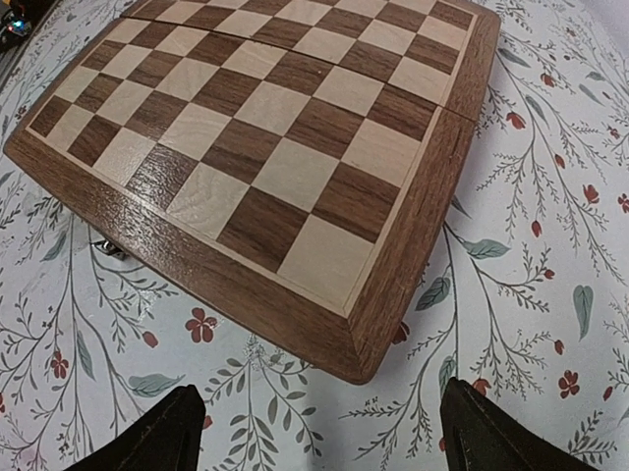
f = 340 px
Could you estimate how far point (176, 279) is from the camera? Around 13.3 cm.
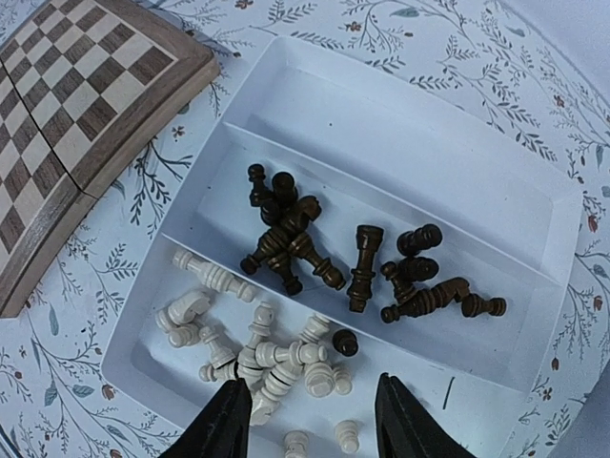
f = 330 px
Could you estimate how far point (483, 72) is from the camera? Around 24.6 cm.
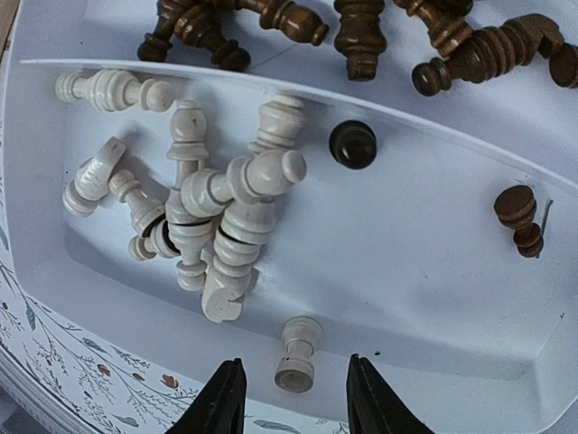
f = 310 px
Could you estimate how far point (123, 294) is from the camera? Around 12.8 cm.
